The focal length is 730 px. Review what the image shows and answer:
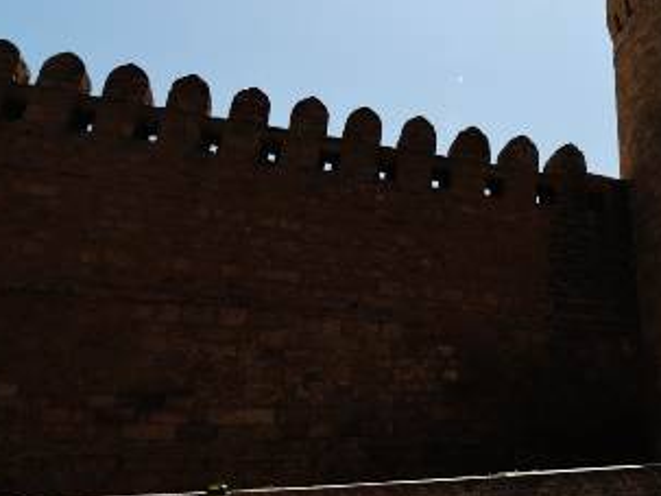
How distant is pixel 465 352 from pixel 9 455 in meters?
6.29

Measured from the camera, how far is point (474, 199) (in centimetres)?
1242

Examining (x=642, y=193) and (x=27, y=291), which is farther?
(x=642, y=193)

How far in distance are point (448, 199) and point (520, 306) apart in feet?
7.12

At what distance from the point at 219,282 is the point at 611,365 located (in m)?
6.51

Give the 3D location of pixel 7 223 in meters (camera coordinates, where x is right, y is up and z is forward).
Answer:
(-4.25, 0.36, 10.72)

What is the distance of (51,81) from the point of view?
11.6 meters

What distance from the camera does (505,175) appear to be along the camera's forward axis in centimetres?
1270

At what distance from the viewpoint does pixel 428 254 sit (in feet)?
39.1

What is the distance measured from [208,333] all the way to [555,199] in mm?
6397

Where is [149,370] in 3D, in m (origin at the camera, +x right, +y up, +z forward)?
(-2.34, -1.62, 10.44)

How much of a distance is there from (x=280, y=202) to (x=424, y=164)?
2.58m

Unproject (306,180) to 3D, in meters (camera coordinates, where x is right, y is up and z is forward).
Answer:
(-0.31, 1.11, 11.96)

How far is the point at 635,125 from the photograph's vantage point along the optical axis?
500 inches

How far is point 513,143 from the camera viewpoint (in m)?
13.0

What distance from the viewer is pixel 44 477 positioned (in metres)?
9.77

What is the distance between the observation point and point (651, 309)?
11.8m

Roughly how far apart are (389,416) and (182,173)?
479 centimetres

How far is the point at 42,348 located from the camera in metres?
10.3
